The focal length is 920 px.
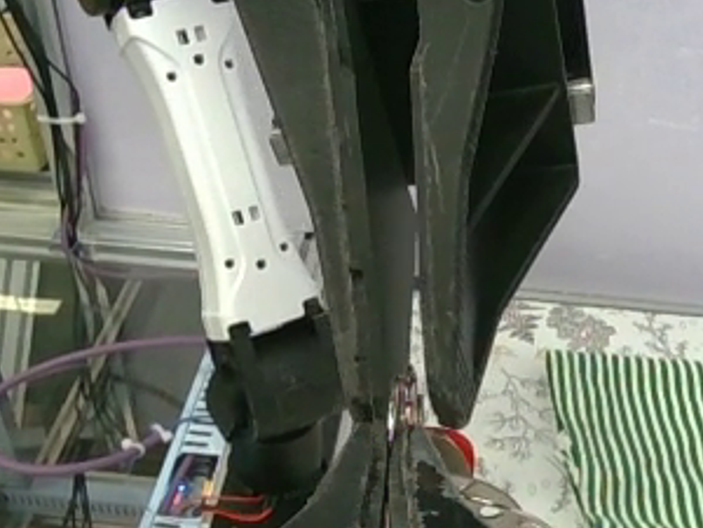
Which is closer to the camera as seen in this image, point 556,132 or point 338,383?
point 556,132

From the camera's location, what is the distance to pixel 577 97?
0.694 ft

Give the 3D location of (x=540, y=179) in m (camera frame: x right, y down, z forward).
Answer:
(0.043, -0.019, 0.206)

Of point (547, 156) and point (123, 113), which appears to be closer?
point (547, 156)

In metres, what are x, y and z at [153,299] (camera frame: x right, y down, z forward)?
(-0.173, 0.032, 0.818)

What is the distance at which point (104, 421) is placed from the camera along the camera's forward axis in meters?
0.69

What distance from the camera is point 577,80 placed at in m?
0.21

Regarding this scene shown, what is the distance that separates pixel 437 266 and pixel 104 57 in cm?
70.5

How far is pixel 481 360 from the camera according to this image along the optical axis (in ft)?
0.56

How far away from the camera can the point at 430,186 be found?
16.4 centimetres

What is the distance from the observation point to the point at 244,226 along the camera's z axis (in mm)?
536

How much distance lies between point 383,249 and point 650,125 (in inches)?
25.92

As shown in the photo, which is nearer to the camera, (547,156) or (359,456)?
(359,456)

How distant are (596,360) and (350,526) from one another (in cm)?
67.8

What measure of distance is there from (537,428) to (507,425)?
2.3 centimetres

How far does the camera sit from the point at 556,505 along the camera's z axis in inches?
24.54

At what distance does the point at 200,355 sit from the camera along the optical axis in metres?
0.75

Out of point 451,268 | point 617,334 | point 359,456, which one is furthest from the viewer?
point 617,334

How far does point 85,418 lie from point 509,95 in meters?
0.57

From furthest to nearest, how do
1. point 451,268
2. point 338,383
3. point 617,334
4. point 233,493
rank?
point 617,334 > point 233,493 > point 338,383 > point 451,268

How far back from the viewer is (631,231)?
83.7 cm

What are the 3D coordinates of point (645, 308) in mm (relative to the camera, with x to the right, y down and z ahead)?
(266, 40, 817)

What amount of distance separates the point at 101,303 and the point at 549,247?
1.345 feet
